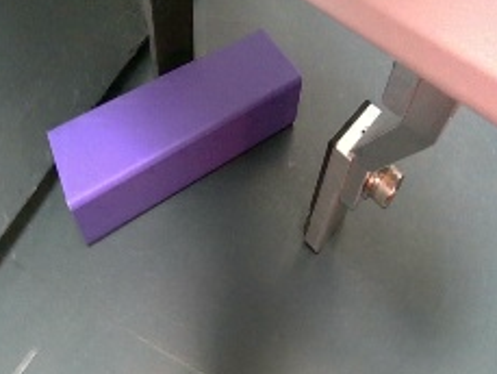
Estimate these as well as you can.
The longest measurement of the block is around 9.8 cm.
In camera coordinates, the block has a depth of 12.3 cm.
